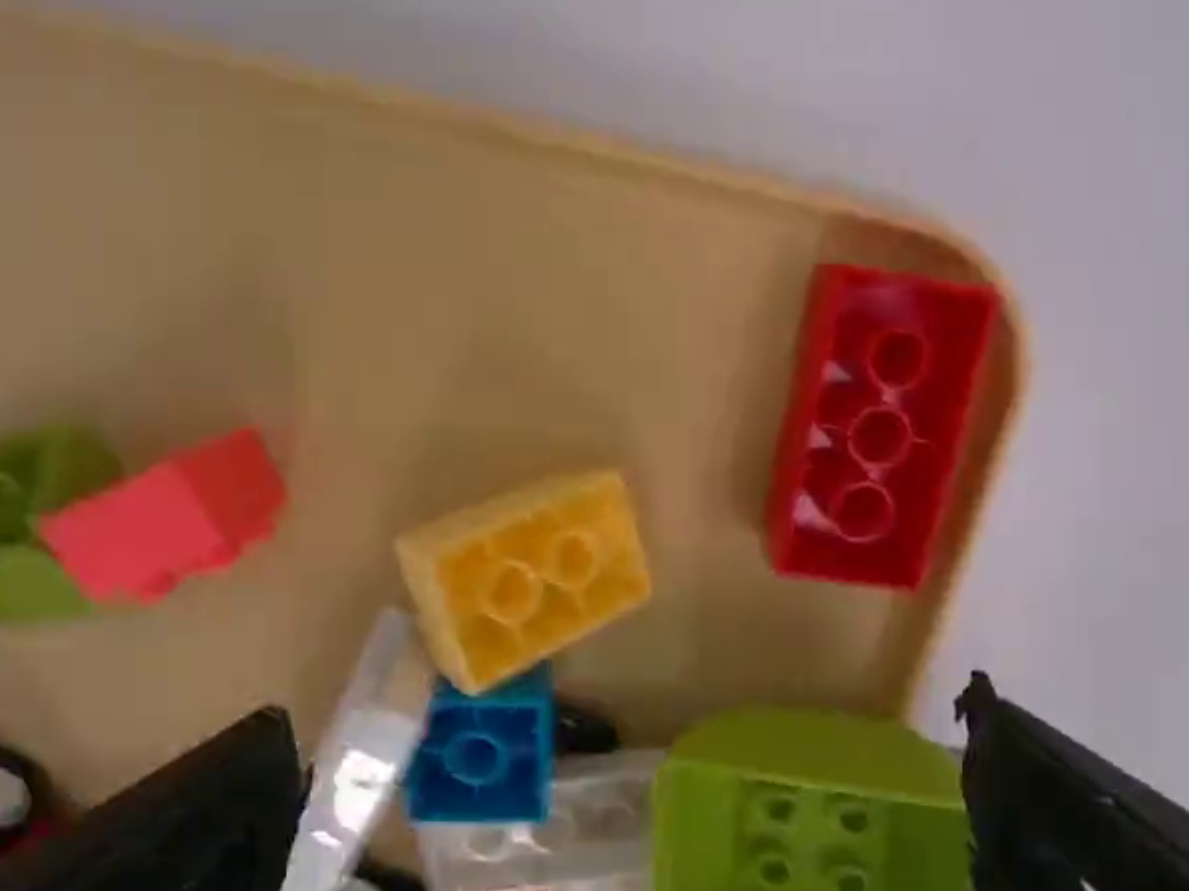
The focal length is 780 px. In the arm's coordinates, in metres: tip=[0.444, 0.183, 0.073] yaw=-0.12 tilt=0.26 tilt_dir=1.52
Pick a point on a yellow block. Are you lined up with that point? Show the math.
Yellow block: pixel (523, 573)
Where the gripper would land: (639, 541)
Offset right in the picture: about -0.025 m
Offset up in the picture: about -0.004 m
Picture right, in the arm's axes = (cos(yaw), sin(yaw)) = (cos(-0.12), sin(-0.12)) = (0.993, -0.120)
Picture up, in the arm's axes = (-sin(yaw), cos(yaw)) = (0.120, 0.993)
Move = offset right * picture right + offset up * picture up = -0.025 * (0.993, -0.120) + (-0.004) * (0.120, 0.993) = (-0.025, -0.001) m
Goal = tip + move = (0.444, 0.183) + (-0.025, -0.001) = (0.419, 0.182) m
Distance to move = sqrt((-0.025)^2 + (-0.001)^2) = 0.025 m
Lined up (within 0.02 m)? 0.025 >= 0.02, so no
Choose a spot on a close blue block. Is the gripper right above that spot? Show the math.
Close blue block: pixel (482, 752)
Where the gripper would land: (639, 541)
Offset right in the picture: about -0.036 m
Offset up in the picture: about -0.046 m
Picture right, in the arm's axes = (cos(yaw), sin(yaw)) = (cos(-0.12), sin(-0.12)) = (0.993, -0.120)
Picture up, in the arm's axes = (-sin(yaw), cos(yaw)) = (0.120, 0.993)
Move = offset right * picture right + offset up * picture up = -0.036 * (0.993, -0.120) + (-0.046) * (0.120, 0.993) = (-0.041, -0.041) m
Goal = tip + move = (0.444, 0.183) + (-0.041, -0.041) = (0.403, 0.142) m
Distance to move = sqrt((-0.041)^2 + (-0.041)^2) = 0.058 m
Lined up (within 0.02 m)? 0.058 >= 0.02, so no
